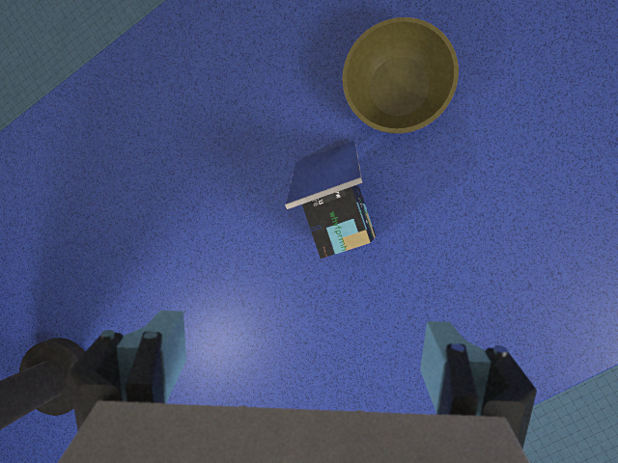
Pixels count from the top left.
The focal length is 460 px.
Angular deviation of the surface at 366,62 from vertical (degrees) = 37
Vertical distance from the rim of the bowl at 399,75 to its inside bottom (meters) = 0.039
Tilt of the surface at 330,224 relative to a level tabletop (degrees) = 0
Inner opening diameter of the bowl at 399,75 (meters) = 0.099
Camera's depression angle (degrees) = 79
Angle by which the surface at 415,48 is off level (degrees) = 49
